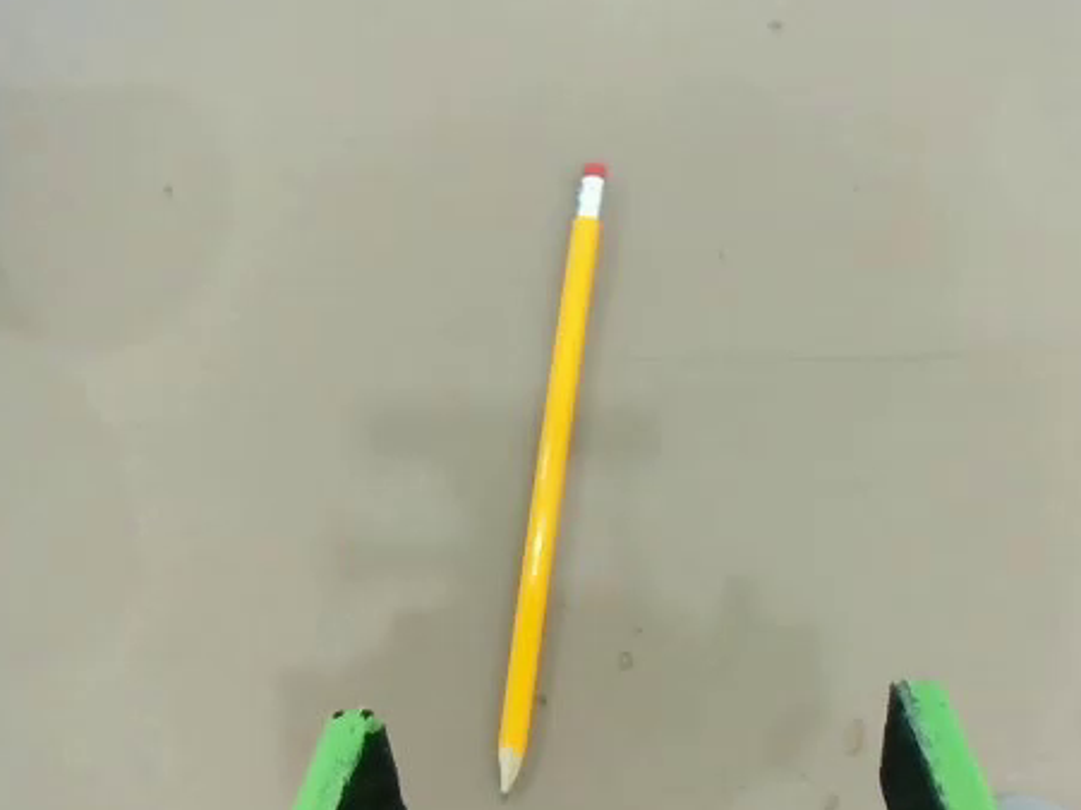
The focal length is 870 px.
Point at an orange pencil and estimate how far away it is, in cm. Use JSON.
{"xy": [550, 461], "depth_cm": 23.6}
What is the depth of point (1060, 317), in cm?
27.2
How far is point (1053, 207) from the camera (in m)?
0.271
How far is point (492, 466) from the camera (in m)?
0.238
